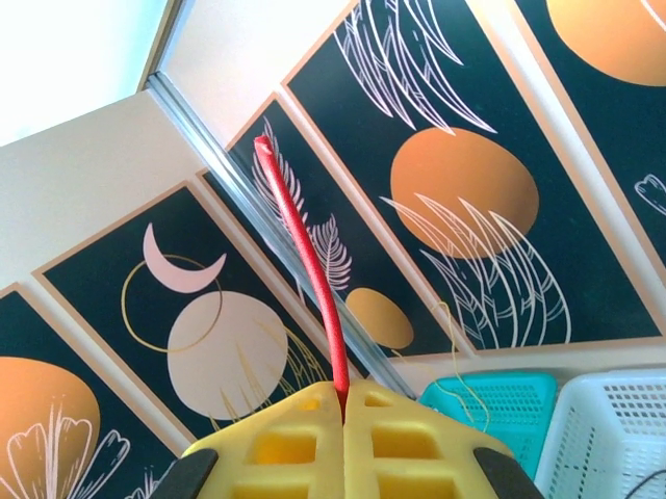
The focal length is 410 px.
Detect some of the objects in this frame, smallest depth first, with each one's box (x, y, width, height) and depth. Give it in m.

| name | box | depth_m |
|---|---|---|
| white plastic basket | [535, 369, 131, 130] | 0.594 |
| teal plastic basket | [419, 372, 138, 107] | 0.708 |

